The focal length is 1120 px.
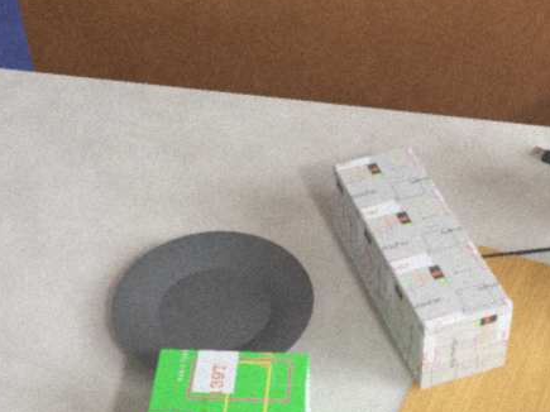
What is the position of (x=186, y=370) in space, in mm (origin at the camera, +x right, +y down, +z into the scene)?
(-64, 120, 820)

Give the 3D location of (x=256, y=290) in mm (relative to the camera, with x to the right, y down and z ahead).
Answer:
(-16, 72, 957)

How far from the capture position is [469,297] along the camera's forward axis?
0.844m

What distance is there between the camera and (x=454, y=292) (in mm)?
848

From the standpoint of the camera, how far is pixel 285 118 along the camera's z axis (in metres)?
1.139

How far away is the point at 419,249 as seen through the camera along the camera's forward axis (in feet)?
2.902

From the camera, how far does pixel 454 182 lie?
105.5cm

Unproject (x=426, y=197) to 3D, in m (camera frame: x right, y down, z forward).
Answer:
(0.127, -0.007, 0.930)

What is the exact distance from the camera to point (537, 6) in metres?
1.143

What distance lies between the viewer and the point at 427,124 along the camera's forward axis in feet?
3.681

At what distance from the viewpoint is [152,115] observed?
1.151 metres

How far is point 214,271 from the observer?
0.976 meters
